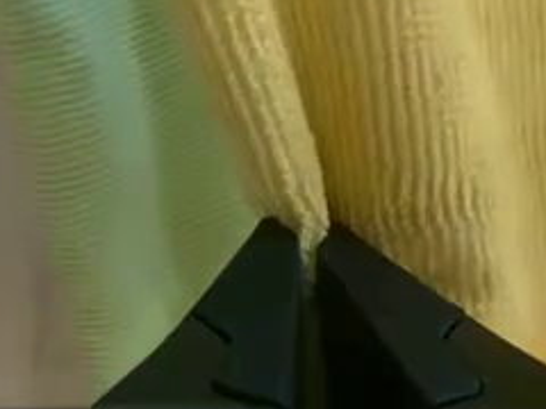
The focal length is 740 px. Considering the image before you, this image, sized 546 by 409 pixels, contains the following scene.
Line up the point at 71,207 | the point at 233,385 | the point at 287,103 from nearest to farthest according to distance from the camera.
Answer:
the point at 233,385 → the point at 287,103 → the point at 71,207

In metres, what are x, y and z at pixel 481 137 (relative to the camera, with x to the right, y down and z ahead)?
(0.032, -0.011, 0.114)

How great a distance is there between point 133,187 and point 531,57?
0.107 meters

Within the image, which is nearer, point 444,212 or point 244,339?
point 244,339

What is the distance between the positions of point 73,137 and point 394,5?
10.8 centimetres

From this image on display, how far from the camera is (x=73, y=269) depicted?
0.198m

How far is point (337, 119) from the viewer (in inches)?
4.27

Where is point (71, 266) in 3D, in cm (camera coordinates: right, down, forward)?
(-5.4, 1.6, 19.8)

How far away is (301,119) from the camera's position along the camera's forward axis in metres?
0.105

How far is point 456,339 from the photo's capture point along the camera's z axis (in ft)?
0.240

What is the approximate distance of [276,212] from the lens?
105 mm

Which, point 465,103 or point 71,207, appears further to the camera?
point 71,207

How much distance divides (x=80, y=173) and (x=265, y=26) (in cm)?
10.4

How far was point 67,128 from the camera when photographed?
0.621ft

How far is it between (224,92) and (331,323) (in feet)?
0.111

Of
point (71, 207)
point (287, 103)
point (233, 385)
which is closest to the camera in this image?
point (233, 385)

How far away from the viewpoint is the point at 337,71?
4.25 inches

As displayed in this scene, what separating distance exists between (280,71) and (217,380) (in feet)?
0.169

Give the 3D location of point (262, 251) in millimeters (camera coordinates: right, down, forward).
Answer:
(-1, 6, 94)

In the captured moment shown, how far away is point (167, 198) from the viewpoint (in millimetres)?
194

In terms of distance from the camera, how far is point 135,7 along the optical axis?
0.186m

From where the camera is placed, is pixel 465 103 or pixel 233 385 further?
pixel 465 103

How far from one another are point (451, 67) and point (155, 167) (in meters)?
0.101
